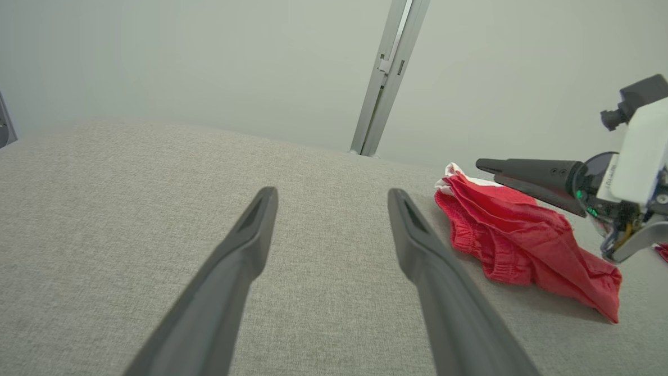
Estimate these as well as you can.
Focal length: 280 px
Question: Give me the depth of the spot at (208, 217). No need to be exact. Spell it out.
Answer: twenty-six centimetres

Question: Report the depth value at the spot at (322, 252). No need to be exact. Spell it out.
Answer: twenty-six centimetres

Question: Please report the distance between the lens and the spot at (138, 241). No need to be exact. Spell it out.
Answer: twenty-two centimetres

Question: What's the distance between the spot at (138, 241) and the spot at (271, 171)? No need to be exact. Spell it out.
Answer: seventeen centimetres

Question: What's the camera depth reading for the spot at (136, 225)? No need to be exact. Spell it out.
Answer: twenty-three centimetres

